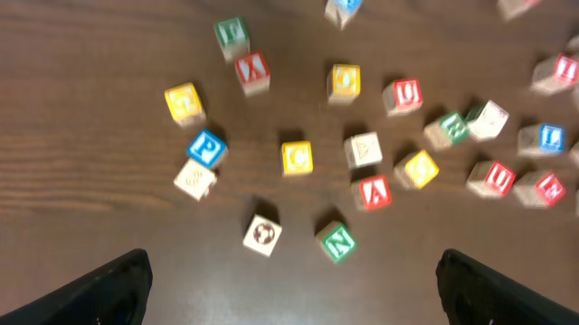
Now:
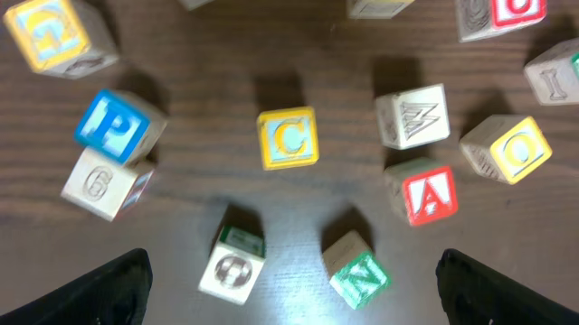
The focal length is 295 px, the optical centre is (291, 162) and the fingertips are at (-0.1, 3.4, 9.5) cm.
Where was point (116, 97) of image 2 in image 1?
[208, 133]
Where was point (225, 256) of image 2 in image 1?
[260, 223]
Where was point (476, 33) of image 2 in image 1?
[392, 110]
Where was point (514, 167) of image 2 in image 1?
[420, 178]
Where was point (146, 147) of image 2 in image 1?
[219, 162]
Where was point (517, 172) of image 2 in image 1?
[421, 181]
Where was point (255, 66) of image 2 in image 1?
[278, 124]
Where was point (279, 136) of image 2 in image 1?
[292, 156]
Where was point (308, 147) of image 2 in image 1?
[307, 163]
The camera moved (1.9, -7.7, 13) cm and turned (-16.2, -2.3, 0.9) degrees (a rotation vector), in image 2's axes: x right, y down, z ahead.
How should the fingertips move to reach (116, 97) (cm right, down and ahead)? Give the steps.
Same point in image 1: (208, 133)
Lens distortion: small
With the camera's turn undone = (208, 133) rotated by (16.2, 2.3, -0.9) degrees = (214, 46)
Shift in x = 214 - 116 = 98 px
Pixels from centre = 214 - 291 = -77 px
Depth = (focal length * move right - pixels from centre * move ahead) / shift = (295 * 1.9 - (-77) * 13) / 98 = (560.5 - (-1001)) / 98 = 1561.5 / 98 = 15.9 cm
Right of the camera ≈ -9.6 cm
Down from the camera ≈ -3.6 cm
From the fingertips = (right, down, depth) - fingertips = (-9.6, -3.6, 15.9) - (-0.1, 3.4, 9.5) = (-9.5, -7.0, 6.4) cm
Between the fingers? no
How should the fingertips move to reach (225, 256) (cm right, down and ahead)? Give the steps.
Same point in image 1: (260, 223)
Lens distortion: small
With the camera's turn undone = (260, 223) rotated by (16.2, 2.3, -0.9) degrees = (273, 139)
Shift in y = 139 - 256 = -117 px
Pixels from centre = 139 - 162 = -23 px
Depth = (focal length * move down - pixels from centre * move ahead) / shift = (295 * (-7.7) - (-23) * 13) / (-117) = (-2271.5 - (-299)) / (-117) = -1972.5 / (-117) = 16.9 cm
Right of the camera = (x - centre x) * depth / focal length = (225 - 291) * 16.9 / 295 = -3.8 cm
Down from the camera = (y - centre y) * depth / focal length = (256 - 162) * 16.9 / 295 = 5.4 cm
From the fingertips = (right, down, depth) - fingertips = (-3.8, 5.4, 16.9) - (-0.1, 3.4, 9.5) = (-3.7, 2.0, 7.4) cm
Between the fingers? no
